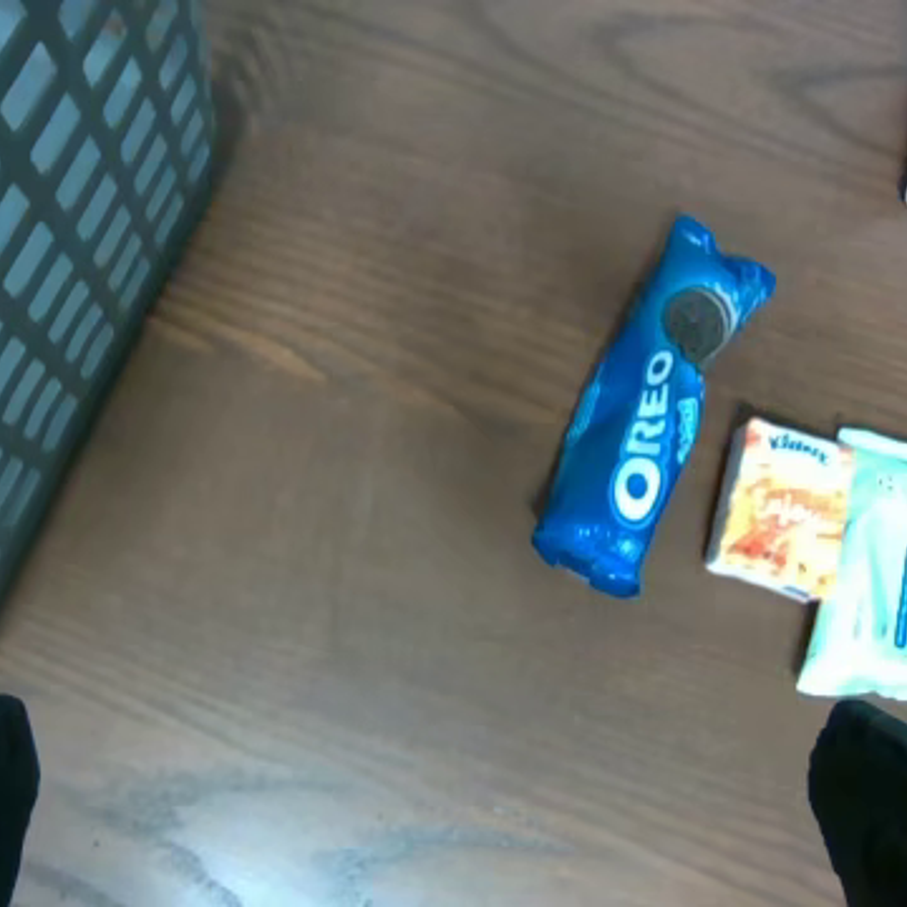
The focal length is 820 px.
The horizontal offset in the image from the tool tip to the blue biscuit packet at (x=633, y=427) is 4 inches right.
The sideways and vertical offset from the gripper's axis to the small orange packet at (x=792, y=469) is 7 inches right and 4 inches down.
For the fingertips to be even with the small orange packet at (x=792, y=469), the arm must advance 10 inches.
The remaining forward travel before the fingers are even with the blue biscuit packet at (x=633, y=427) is 11 inches.
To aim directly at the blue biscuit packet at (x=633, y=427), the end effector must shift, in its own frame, down.
